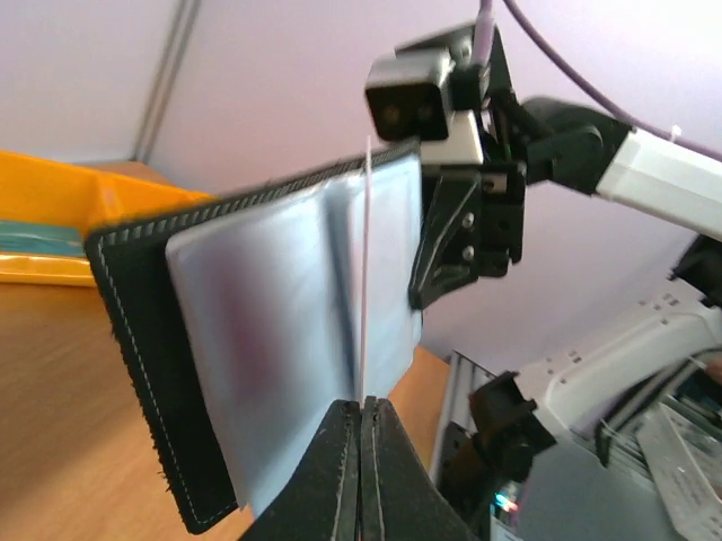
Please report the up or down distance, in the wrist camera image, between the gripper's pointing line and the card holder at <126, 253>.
Up: 2.9 cm.
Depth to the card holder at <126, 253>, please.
About 10.6 cm.
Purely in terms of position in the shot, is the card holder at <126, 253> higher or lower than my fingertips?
Higher.
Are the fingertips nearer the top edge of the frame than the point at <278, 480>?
Yes.
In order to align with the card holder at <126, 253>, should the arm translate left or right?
Left.
